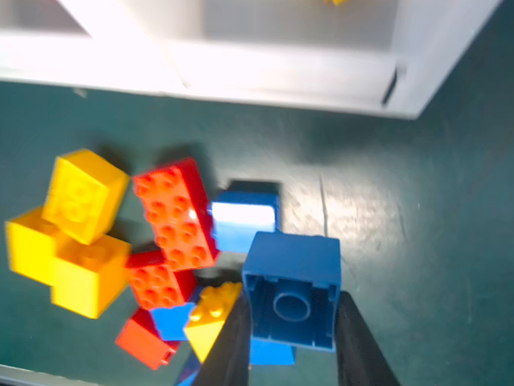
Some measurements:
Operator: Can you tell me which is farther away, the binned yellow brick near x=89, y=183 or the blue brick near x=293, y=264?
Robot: binned yellow brick
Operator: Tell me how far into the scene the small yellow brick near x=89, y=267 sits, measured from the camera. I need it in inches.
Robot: 6.8
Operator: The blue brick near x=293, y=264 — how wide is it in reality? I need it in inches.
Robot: 1.2
